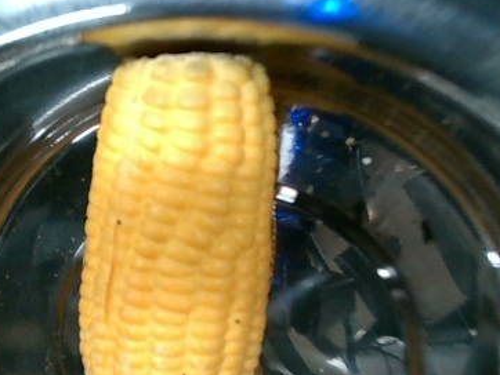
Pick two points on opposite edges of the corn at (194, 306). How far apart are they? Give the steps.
Physical span ≈ 4.4 cm
Edges: (81, 296), (264, 313)
Span in pixels = √((264 − 81)² + (313 − 296)²) = 184 px
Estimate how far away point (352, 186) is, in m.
0.169
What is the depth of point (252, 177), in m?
0.118
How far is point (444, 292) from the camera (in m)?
0.173
